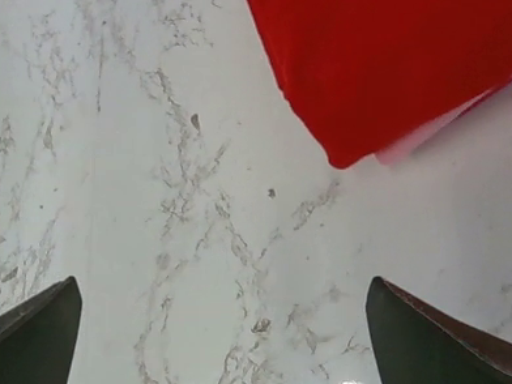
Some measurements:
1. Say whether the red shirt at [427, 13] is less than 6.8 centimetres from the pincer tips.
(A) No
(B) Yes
(A) No
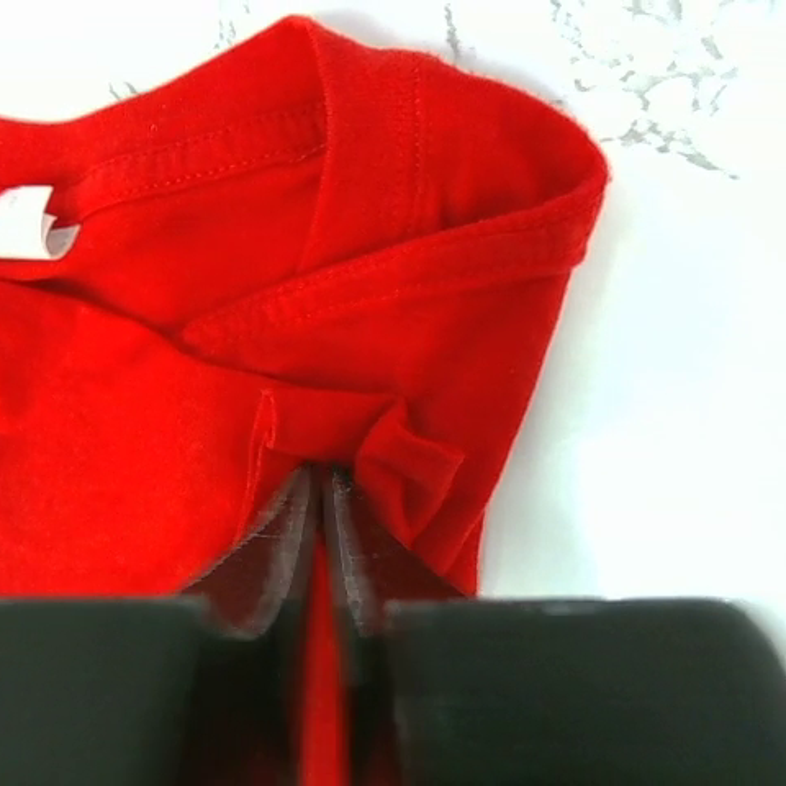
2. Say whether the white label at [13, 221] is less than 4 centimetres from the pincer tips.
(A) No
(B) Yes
(A) No
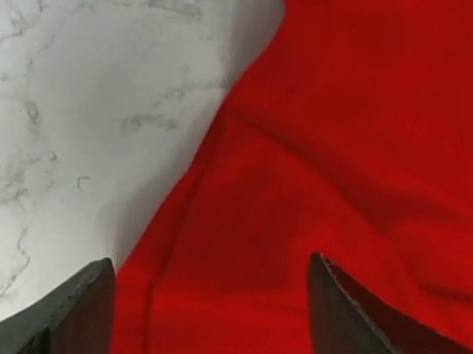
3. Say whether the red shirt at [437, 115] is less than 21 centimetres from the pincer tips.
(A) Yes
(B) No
(A) Yes
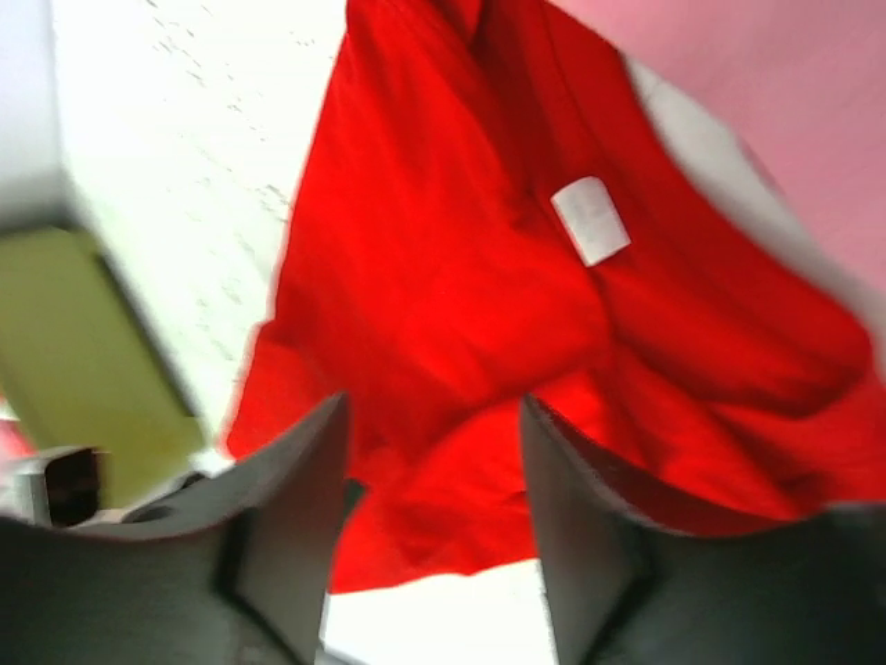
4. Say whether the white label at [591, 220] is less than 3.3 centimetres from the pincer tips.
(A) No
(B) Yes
(A) No
